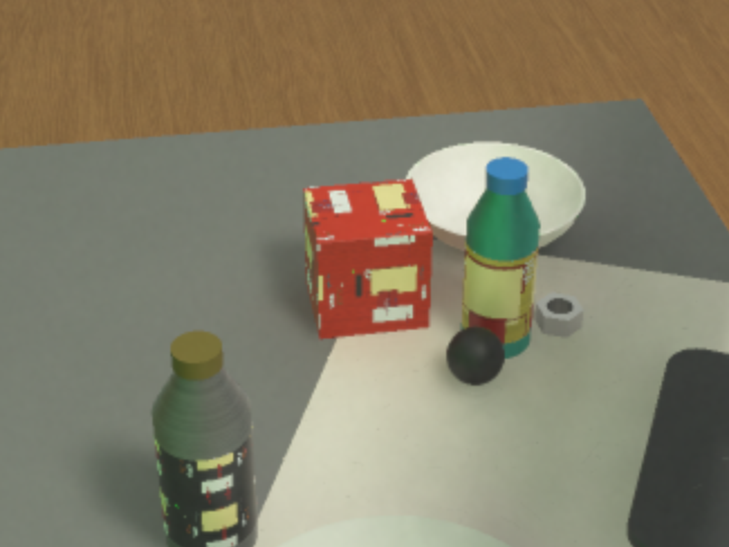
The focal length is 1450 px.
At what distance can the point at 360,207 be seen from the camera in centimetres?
108.7

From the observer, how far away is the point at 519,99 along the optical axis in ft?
9.661

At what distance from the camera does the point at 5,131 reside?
9.293ft

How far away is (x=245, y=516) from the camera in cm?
90.4

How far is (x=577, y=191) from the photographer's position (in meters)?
1.205

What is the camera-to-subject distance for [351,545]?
0.907 metres

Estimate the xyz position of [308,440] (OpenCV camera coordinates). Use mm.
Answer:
(-39, 116, 1010)

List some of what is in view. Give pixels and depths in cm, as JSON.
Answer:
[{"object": "box", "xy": [366, 258], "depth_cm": 106.4}, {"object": "bottle", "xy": [205, 456], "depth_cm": 85.8}]

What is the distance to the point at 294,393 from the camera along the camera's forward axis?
105.1 cm

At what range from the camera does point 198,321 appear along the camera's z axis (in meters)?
1.120

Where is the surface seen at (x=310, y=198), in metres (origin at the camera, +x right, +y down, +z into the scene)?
(-0.041, -0.057, 1.097)
